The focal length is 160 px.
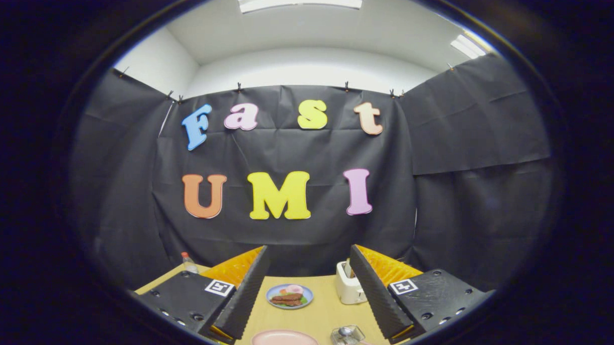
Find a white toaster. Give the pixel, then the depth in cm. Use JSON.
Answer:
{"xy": [349, 288], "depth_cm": 39.5}

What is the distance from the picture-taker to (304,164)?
910 mm

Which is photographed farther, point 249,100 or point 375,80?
point 375,80

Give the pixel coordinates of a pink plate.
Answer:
(281, 341)

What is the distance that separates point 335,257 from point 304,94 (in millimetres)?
1233

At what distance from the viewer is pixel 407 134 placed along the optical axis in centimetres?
100.2

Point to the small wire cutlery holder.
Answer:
(347, 337)

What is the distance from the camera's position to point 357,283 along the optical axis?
0.401 m

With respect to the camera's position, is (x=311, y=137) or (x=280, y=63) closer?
(x=311, y=137)

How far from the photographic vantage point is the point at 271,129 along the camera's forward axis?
929 mm

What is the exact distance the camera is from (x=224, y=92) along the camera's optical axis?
0.952 m

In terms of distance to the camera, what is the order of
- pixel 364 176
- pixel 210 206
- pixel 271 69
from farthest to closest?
pixel 271 69 > pixel 364 176 > pixel 210 206

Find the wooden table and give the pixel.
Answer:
(324,310)

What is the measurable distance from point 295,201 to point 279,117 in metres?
0.592

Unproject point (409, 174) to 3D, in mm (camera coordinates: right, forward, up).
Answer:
(700, 949, -6)

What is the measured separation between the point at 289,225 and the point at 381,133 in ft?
2.951

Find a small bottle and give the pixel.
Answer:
(189, 262)

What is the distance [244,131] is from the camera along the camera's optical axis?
0.896m

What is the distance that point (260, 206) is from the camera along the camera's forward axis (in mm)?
830

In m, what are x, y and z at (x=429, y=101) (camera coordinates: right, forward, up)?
(0.806, 0.734, 0.560)

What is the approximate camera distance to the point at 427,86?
703mm

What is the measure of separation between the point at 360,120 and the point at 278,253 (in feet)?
3.566
